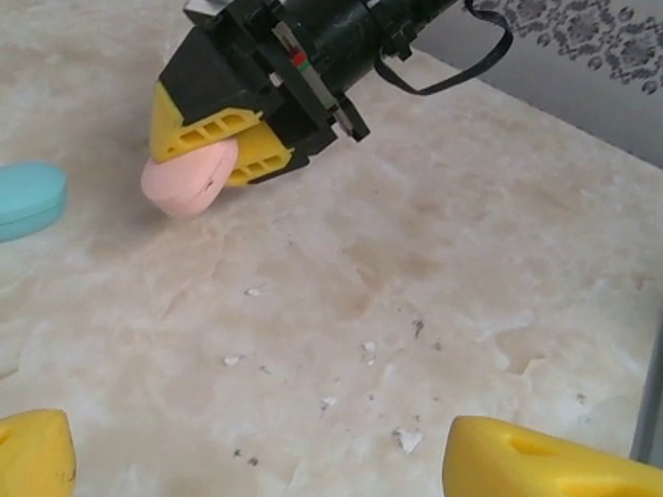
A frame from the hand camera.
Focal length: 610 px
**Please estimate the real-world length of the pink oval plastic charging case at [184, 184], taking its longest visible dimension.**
4.7cm.

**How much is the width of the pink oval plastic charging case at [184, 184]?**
3.1cm.

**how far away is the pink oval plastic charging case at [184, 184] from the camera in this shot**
31.1cm.

